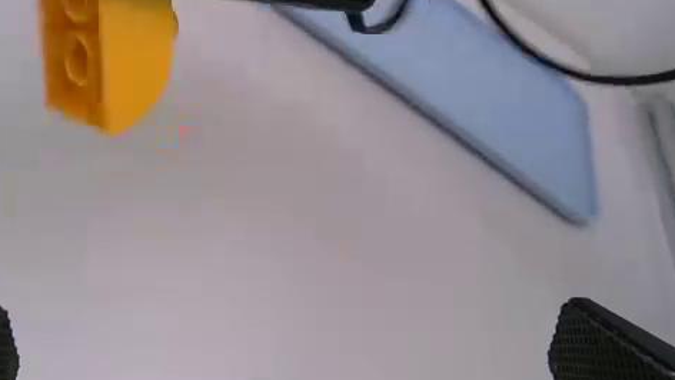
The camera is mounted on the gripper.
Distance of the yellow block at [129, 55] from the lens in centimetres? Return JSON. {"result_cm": 13.6}
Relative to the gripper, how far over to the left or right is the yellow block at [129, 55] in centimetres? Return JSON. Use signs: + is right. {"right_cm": -3.8}
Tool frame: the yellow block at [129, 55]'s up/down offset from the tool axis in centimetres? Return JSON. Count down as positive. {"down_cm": -2.9}
